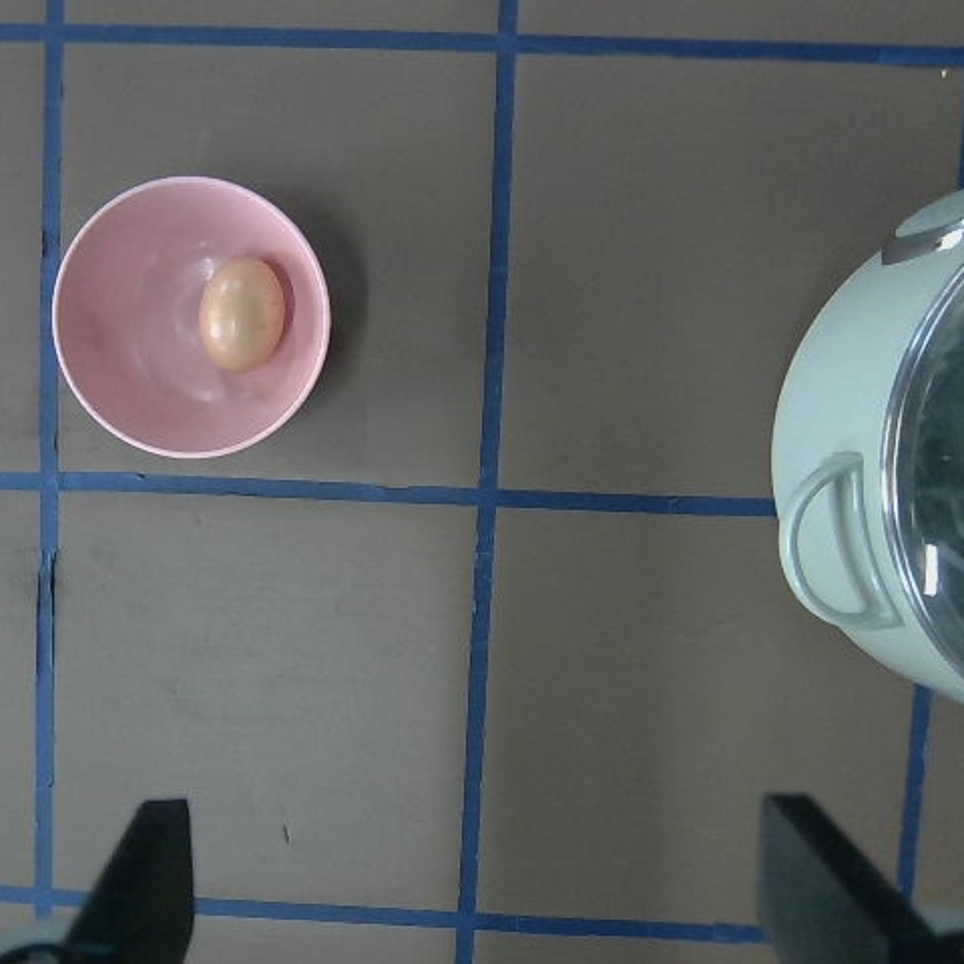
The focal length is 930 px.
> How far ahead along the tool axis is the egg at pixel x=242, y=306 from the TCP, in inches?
Roughly 12.3 in
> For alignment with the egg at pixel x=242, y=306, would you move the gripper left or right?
Left
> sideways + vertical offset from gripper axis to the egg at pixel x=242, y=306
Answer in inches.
3.5 in to the left, 4.5 in up
